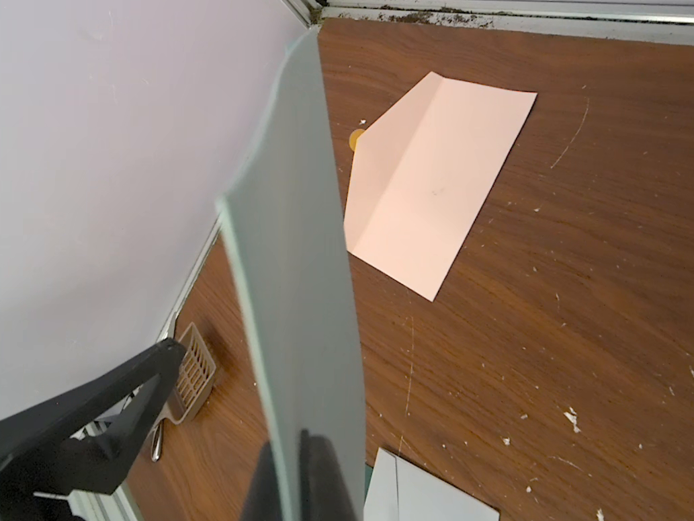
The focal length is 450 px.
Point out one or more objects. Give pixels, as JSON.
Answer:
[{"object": "envelope", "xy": [301, 259]}]

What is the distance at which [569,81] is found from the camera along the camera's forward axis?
499 mm

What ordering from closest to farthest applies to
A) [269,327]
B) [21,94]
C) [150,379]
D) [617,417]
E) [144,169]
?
1. [269,327]
2. [150,379]
3. [617,417]
4. [21,94]
5. [144,169]

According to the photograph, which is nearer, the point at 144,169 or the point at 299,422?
the point at 299,422

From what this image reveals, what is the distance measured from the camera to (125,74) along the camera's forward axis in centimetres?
54.3

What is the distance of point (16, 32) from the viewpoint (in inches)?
17.23

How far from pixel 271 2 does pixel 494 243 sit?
481mm

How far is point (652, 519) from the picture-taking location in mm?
369

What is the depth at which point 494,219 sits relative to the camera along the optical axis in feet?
1.62

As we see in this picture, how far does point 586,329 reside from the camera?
16.65 inches

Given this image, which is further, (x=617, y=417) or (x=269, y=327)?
(x=617, y=417)

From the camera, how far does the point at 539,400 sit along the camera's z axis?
423mm

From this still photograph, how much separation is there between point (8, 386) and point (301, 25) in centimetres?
67.7

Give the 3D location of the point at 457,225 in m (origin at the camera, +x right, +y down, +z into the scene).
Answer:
(0.113, -0.038, 0.509)

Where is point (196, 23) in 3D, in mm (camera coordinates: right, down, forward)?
(-215, -317, 590)

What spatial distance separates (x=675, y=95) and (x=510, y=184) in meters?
0.15

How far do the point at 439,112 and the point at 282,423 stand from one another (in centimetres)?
53.0

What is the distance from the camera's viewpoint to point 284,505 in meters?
0.08
